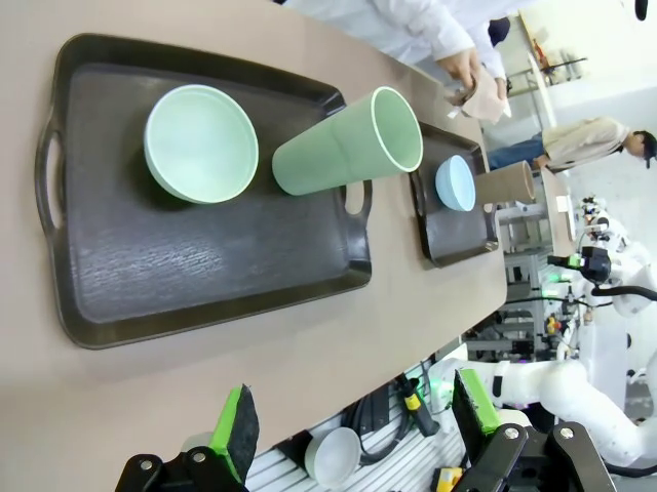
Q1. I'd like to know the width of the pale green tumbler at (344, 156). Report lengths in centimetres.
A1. 7.5 centimetres

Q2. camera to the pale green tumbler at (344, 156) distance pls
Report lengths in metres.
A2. 0.351 metres

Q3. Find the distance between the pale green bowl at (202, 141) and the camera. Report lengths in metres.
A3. 0.358 metres

